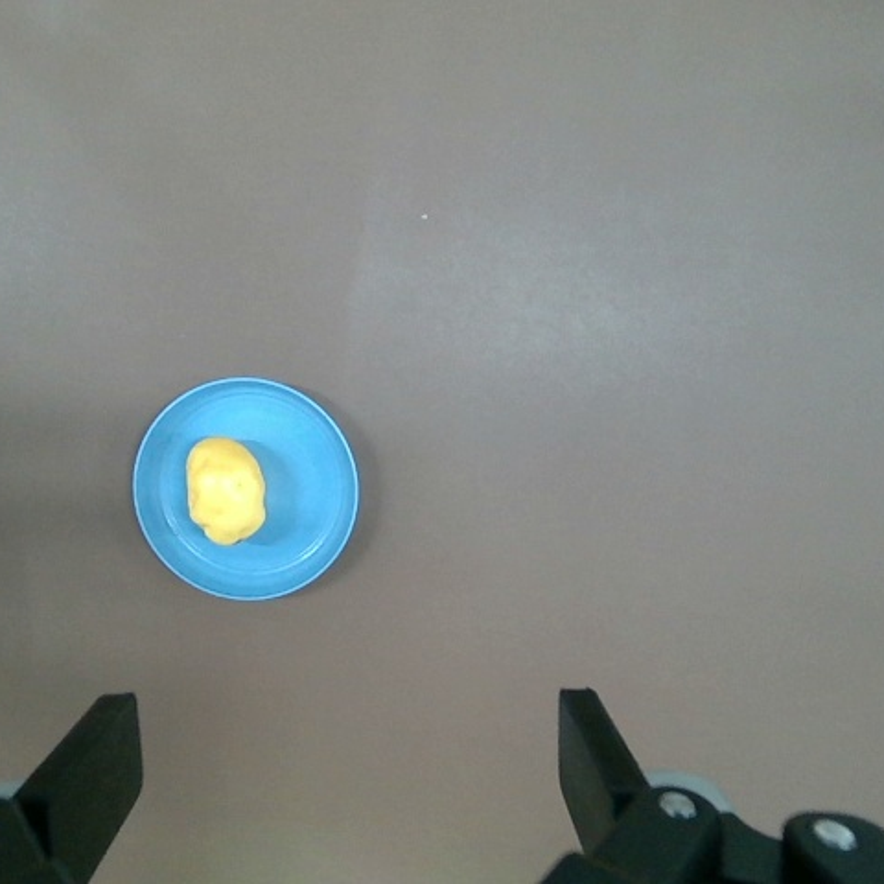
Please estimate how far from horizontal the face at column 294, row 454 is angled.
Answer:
4°.
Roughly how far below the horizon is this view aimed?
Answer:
83°.
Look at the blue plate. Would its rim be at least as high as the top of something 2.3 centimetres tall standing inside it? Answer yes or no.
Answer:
No.
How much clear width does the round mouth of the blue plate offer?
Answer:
17.9 centimetres.
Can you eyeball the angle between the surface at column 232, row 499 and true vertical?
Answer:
80°.
